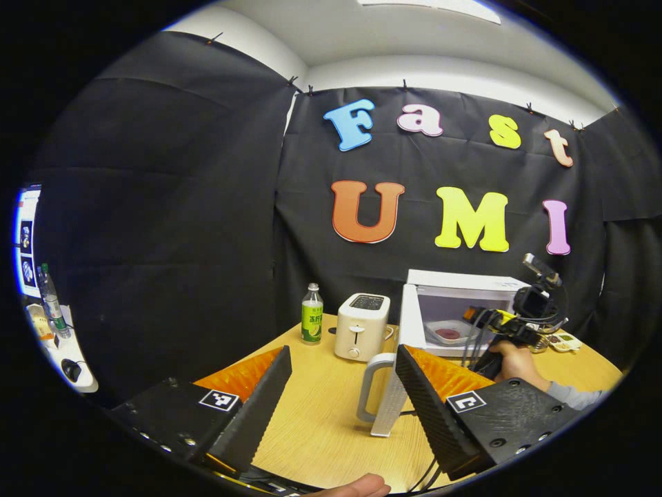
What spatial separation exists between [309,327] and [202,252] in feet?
1.570

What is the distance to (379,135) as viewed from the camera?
0.905m

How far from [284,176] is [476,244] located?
3.084 feet

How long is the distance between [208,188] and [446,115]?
113.9 cm

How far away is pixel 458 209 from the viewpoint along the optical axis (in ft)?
2.627

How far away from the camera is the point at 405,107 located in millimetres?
863

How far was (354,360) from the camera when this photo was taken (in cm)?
50.8

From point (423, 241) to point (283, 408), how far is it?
2.643 ft

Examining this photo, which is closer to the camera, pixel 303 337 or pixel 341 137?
pixel 303 337

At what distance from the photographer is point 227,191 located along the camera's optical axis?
0.761 meters

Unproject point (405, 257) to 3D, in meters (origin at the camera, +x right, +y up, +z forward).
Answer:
(0.303, -0.043, 0.857)

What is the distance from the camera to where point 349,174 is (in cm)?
93.7

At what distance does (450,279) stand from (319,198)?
0.664 metres

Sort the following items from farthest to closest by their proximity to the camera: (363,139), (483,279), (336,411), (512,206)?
(363,139) > (512,206) > (483,279) > (336,411)

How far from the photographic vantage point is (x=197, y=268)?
68.3 centimetres

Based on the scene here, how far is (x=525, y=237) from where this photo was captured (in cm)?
68.0

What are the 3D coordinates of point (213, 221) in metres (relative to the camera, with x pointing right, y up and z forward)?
(-0.435, 0.111, 0.726)

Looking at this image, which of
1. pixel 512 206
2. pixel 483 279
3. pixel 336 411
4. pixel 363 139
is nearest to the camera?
pixel 336 411

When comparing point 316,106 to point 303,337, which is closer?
point 303,337

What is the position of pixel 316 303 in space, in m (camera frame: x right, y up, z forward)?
(-0.040, -0.169, 0.581)

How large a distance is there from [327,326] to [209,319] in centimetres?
45.9

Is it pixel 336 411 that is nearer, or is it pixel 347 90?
pixel 336 411

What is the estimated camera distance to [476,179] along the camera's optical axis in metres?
0.775
